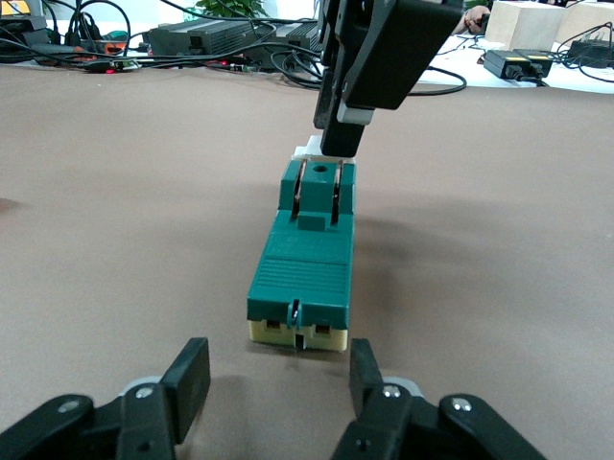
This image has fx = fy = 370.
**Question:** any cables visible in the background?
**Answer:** Yes, several black ones.

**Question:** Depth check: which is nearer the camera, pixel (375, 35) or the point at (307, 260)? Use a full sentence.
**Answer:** Between pixel (375, 35) and the point at (307, 260), the lens is nearest to pixel (375, 35).

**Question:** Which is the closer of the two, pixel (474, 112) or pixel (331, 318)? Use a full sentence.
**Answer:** Looking at pixel (474, 112) and pixel (331, 318), what sits nearer the lens is pixel (331, 318).

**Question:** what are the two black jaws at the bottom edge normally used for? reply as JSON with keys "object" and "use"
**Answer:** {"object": "gripper jaws", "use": "grasping and holding objects"}

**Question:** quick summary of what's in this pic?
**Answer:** A green and cream plastic electrical-looking part sits on a brown surface between a black robot tool above and two black gripper jaws below, with cables and electronics boxes in the background.

